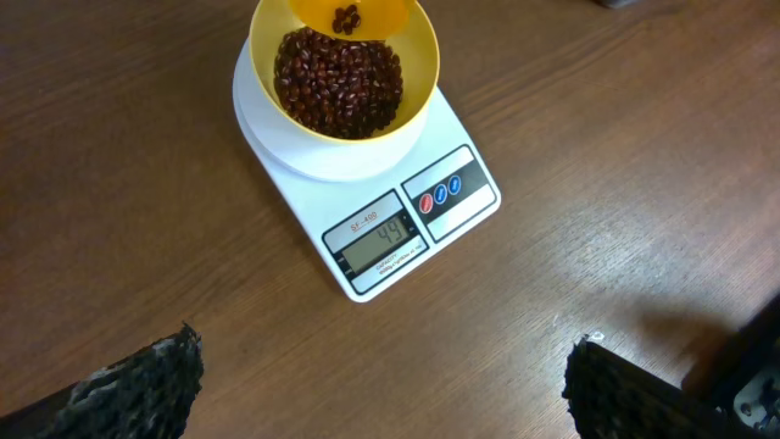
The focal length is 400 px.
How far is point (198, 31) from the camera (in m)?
0.31
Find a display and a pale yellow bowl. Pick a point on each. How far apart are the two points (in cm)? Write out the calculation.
Display: pixel (388, 235), depth ≈ 30.8 cm
Pale yellow bowl: pixel (412, 43), depth ≈ 28.0 cm
Difference in the image plane ≈ 13.9 cm
Depth difference = 30.8 − 28.0 = 2.8 cm
Total distance = √(difference in the image plane² + depth difference²) = √(13.9² + 2.8²) = 14.2 cm
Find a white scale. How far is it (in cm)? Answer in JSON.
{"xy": [385, 199], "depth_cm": 30.7}
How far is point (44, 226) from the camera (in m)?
0.28
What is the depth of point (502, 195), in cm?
35.4
